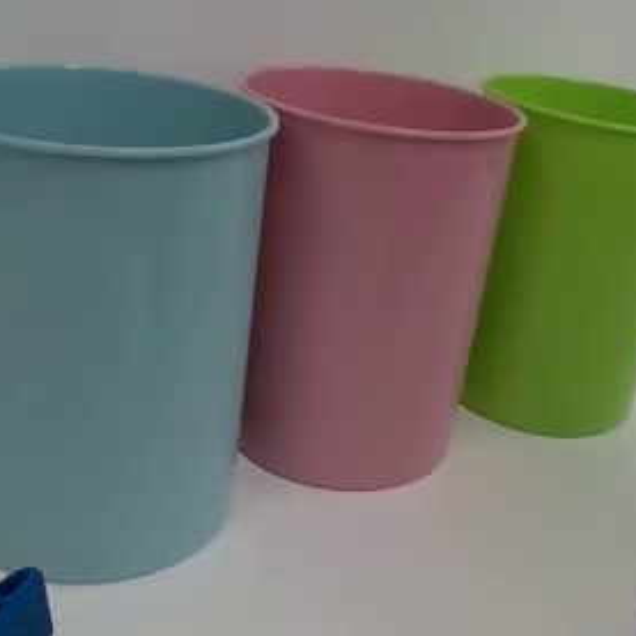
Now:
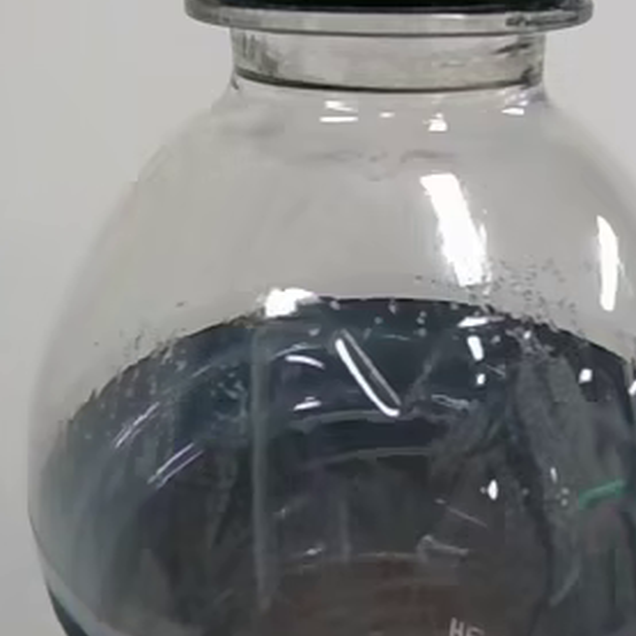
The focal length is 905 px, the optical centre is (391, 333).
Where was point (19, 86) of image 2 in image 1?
out of view
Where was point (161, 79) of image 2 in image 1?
out of view
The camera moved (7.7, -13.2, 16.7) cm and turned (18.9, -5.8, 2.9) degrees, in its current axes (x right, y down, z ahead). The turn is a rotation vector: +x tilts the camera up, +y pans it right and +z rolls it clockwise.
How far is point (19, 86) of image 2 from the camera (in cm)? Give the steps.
Match in image 1: out of view, so can't triangulate
Depth ≈ 36.0 cm
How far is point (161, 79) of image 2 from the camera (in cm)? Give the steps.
Match in image 1: out of view, so can't triangulate
Depth ≈ 38.5 cm
